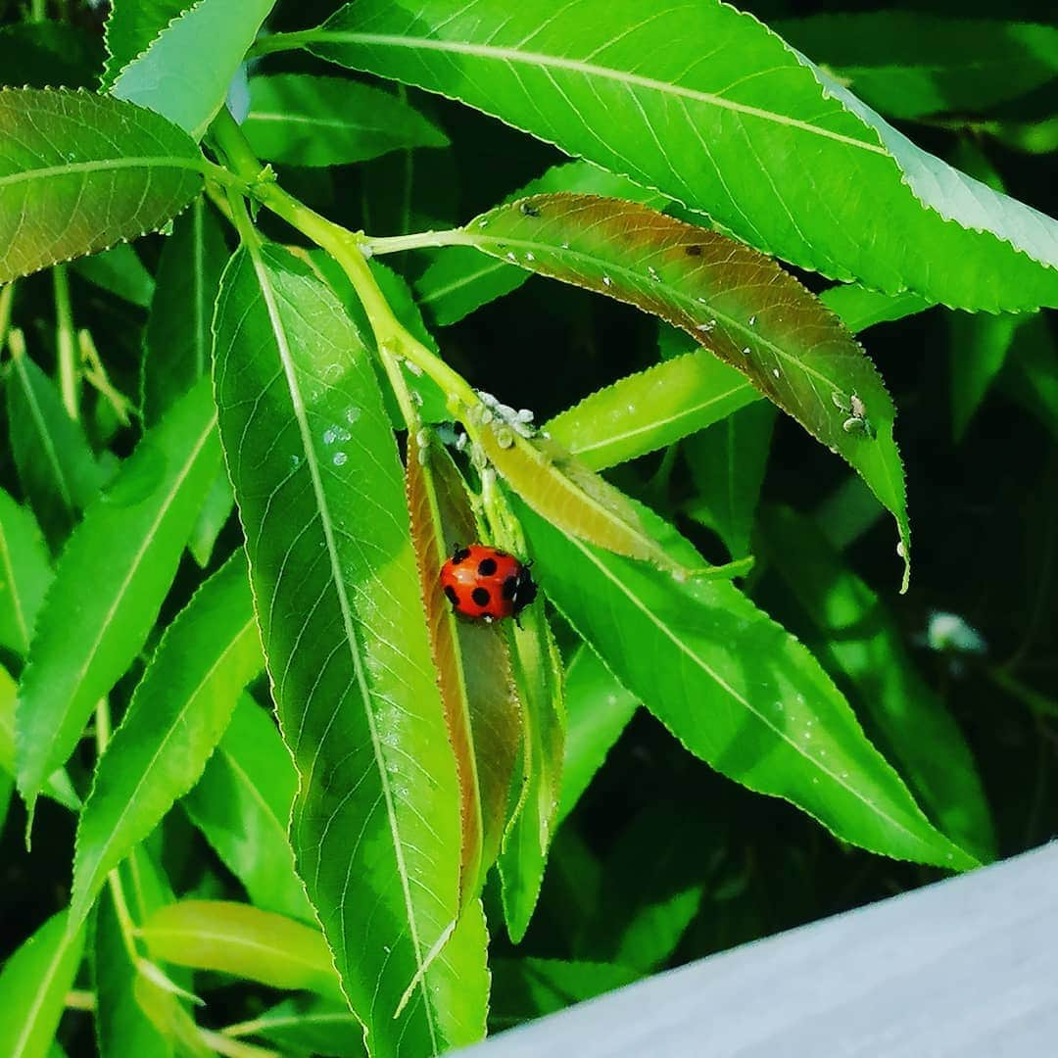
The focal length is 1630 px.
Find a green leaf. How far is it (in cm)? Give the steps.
Pixel: (451, 653)
Endpoints: (412, 421), (476, 895)
Apparent span = sqrt((476 - 412)^2 + (895 - 421)^2) = 478 px
Physical span ≈ 3.5 cm
Distance = focal length * physical span / apparent span = 1630 * 3.5 / 478 = 11.9 cm
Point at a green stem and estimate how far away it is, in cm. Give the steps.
Pixel: (344, 257)
Endpoints: (213, 123), (468, 406)
Apparent span = sqrt((468 - 213)^2 + (406 - 123)^2) = 381 px
Physical span ≈ 3.0 cm
Distance = focal length * physical span / apparent span = 1630 * 3.0 / 381 = 12.8 cm
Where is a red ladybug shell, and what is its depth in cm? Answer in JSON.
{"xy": [487, 583], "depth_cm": 11.7}
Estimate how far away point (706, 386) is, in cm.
14.7
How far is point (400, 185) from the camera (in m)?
0.178
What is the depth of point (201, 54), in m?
0.119
